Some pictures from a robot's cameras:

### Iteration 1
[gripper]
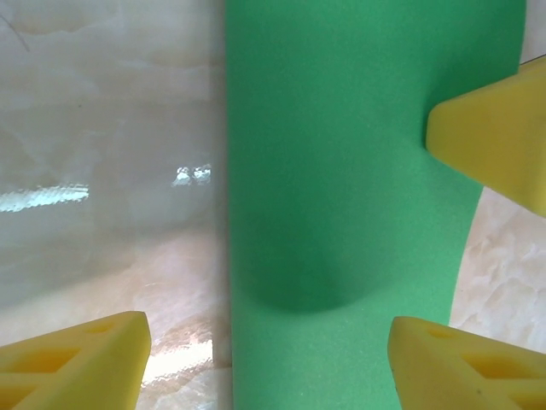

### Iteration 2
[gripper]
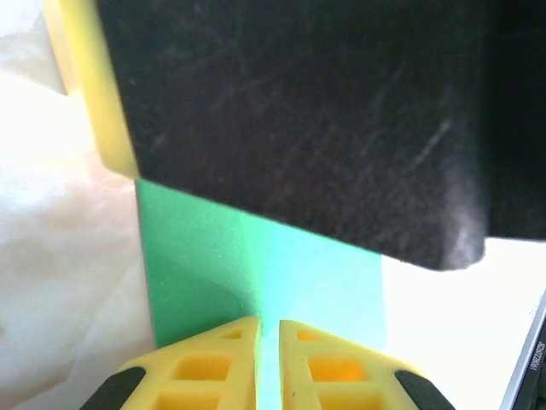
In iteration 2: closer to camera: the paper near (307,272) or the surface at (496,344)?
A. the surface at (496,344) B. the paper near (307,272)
B.
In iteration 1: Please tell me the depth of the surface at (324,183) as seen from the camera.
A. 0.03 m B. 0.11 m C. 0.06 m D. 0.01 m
B.
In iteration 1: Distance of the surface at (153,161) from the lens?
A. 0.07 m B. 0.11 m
B.
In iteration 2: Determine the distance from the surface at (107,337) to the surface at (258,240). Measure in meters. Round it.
0.04 m
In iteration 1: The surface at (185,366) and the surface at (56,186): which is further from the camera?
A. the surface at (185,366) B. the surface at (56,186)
A.
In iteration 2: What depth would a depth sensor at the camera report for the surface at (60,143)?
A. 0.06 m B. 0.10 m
A.
